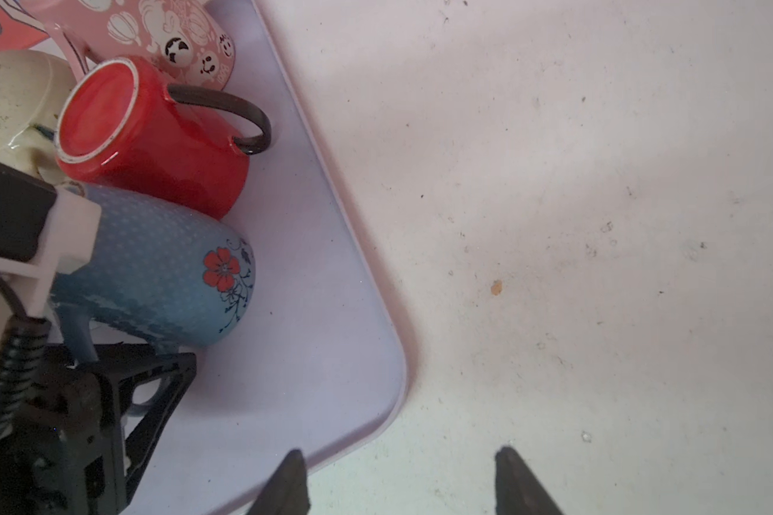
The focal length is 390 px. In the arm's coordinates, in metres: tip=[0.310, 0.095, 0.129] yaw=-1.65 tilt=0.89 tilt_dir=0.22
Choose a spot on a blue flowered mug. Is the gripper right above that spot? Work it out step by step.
Blue flowered mug: at (157, 271)
Where the gripper would land: (469, 436)
Offset right in the image: about -0.145 m
Offset up in the image: about 0.077 m
Image right, in the arm's axes = (cos(yaw), sin(yaw)) = (cos(-1.65), sin(-1.65)) = (-0.079, -0.997)
Image up, in the arm's axes = (-sin(yaw), cos(yaw)) = (0.997, -0.079)
Move = offset right * image right + offset up * image up = -0.145 * (-0.079, -0.997) + 0.077 * (0.997, -0.079) = (0.088, 0.138) m
Goal = tip + move = (0.310, 0.095) + (0.088, 0.138) = (0.398, 0.233) m
Length of the move = sqrt(0.088^2 + 0.138^2) = 0.164 m
Lined up (within 0.02 m)? 0.164 >= 0.02, so no
